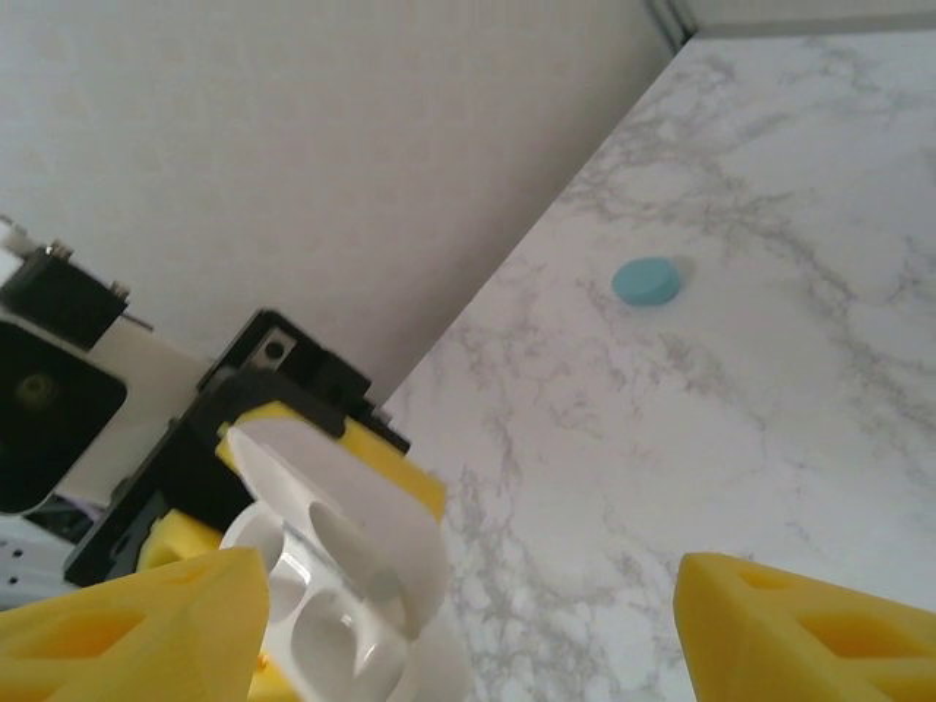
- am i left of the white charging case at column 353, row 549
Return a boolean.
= false
